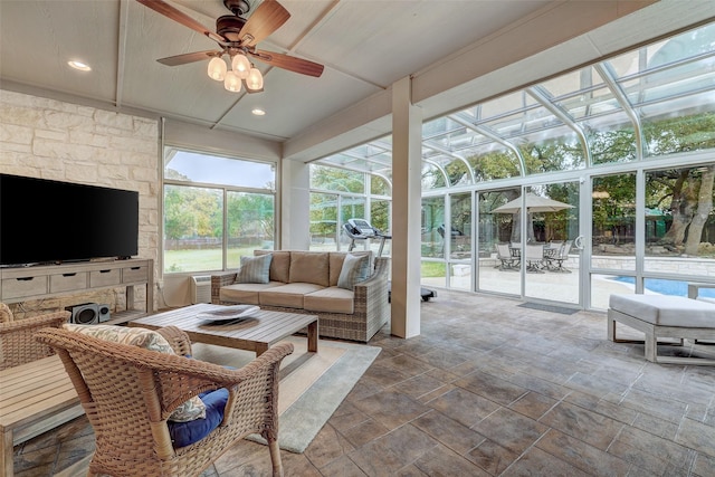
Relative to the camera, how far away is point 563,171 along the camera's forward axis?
16.4 ft

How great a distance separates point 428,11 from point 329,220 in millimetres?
4894

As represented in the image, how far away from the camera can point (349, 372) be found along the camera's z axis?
257 cm

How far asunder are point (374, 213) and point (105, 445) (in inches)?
268

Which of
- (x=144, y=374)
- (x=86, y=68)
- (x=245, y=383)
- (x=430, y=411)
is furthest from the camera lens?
(x=86, y=68)

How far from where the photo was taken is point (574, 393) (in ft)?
7.38

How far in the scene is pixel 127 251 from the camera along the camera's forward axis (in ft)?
12.8

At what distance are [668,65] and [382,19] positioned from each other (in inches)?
118

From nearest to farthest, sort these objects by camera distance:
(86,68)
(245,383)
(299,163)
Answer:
(245,383) → (86,68) → (299,163)

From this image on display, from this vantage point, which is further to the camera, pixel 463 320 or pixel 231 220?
pixel 231 220

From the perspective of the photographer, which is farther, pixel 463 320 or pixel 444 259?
pixel 444 259

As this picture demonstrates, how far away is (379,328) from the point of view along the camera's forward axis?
3703mm

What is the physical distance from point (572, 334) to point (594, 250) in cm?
179

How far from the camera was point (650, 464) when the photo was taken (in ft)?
5.14

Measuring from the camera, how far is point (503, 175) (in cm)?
573

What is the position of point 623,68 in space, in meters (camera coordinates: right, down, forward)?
(2.80, -1.78, 3.22)

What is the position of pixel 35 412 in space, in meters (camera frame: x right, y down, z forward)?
(-1.26, 0.68, 1.20)

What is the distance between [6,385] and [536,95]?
4.87m

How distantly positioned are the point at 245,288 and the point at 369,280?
1.55m

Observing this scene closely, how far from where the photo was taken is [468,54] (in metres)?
2.86

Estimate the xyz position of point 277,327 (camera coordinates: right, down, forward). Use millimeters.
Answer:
(-645, 721, 2475)

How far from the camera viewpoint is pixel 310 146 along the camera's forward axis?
204 inches

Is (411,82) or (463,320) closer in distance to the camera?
(411,82)
